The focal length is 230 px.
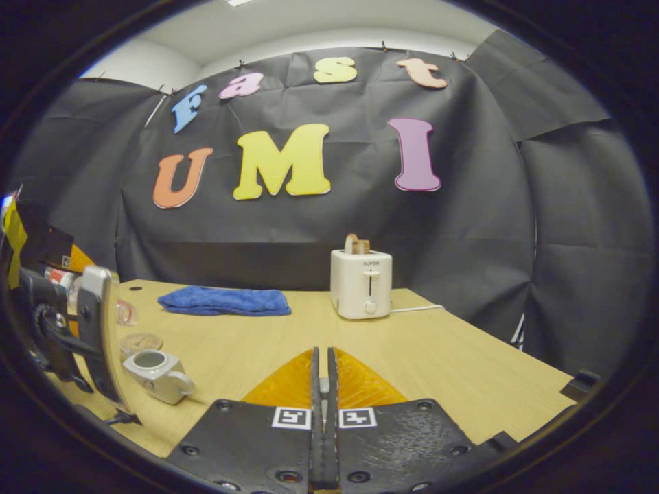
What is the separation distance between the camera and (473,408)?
0.15 metres

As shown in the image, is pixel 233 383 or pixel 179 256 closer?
pixel 233 383

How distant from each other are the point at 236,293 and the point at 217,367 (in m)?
0.36

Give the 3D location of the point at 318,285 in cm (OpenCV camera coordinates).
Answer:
(-3.8, 14.9, 76.3)

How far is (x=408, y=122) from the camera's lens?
668 millimetres

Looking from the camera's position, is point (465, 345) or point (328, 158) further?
point (328, 158)

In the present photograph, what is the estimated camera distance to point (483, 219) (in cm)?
66.5

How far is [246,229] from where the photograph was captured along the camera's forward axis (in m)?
0.76

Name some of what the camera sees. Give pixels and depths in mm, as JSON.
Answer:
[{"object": "toaster", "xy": [362, 285], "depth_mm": 490}]

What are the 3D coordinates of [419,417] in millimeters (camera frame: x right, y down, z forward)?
(35, 70, 55)

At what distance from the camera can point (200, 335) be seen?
36.0 centimetres

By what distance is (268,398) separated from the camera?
0.08m

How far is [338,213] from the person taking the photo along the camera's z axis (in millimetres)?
731

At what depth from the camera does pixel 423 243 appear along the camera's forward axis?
72.7 cm

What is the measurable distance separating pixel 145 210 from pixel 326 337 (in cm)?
103.5

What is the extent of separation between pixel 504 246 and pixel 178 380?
3.113 feet

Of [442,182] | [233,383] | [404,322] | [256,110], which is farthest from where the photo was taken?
[256,110]

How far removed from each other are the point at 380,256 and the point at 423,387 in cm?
33.3
